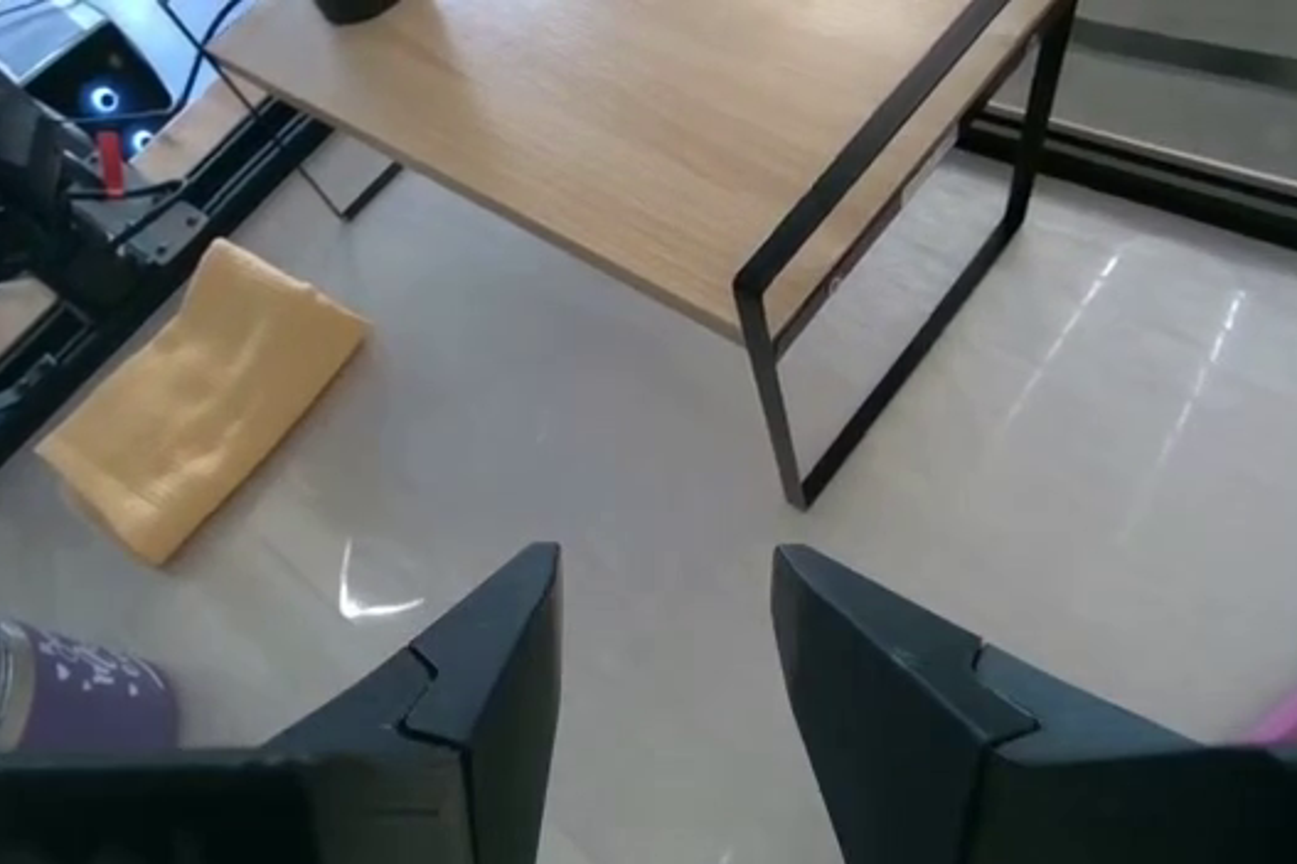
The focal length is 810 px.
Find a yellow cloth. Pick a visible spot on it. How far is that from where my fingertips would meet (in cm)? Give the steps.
Where the fingertips would meet: at (692, 579), depth ≈ 10.9 cm
Yellow cloth: at (198, 407), depth ≈ 50.8 cm
Forward = object depth - fingertip depth = 50.8 - 10.9 = 39.9 cm
Right of the fingertips ≈ -27.5 cm
Down from the fingertips ≈ -4.1 cm
Distance = sqrt(forward^2 + right^2 + down^2) = sqrt(39.9^2 + (-27.5)^2 + (-4.1)^2) = 48.6 cm
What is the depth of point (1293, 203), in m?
0.38
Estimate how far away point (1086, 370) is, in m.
0.39
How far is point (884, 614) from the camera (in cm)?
8.3
